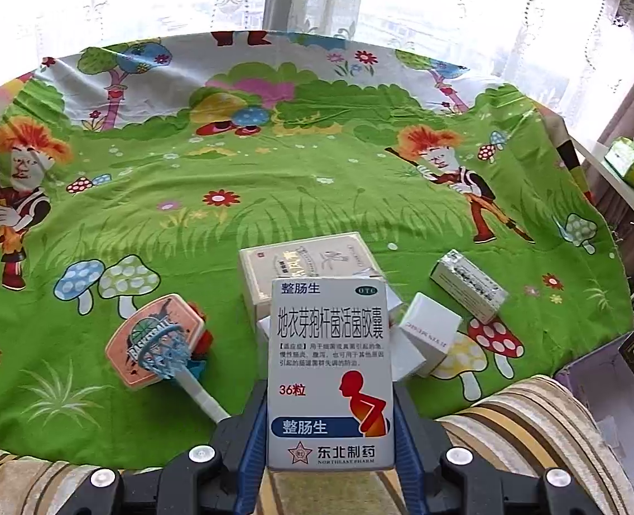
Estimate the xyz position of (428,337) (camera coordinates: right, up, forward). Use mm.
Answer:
(79, -55, 228)

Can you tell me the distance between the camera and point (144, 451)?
0.178m

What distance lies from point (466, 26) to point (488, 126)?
0.963 feet

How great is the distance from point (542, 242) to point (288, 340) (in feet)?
1.454

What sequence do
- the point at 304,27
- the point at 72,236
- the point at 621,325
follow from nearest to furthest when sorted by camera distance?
the point at 72,236 → the point at 621,325 → the point at 304,27

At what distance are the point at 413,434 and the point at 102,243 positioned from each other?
12.80 inches

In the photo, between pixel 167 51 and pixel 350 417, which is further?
pixel 167 51

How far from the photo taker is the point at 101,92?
424 millimetres

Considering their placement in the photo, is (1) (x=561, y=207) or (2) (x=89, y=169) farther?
(1) (x=561, y=207)

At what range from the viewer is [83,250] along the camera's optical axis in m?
0.286

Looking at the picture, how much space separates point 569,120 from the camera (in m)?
0.707

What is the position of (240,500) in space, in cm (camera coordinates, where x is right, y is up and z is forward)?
(-1.9, -5.5, 6.4)

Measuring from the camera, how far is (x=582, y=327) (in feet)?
1.009

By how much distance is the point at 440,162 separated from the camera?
50.3cm

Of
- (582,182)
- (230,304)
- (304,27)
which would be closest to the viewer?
(230,304)

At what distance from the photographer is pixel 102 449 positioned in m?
0.170

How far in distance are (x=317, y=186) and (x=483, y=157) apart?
0.969ft

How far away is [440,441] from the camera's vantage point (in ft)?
0.255

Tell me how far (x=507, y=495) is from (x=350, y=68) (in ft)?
2.139

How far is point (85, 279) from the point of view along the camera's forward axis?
0.258 meters

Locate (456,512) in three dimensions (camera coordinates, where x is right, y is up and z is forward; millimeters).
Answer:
(31, -55, 56)

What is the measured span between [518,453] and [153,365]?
213mm
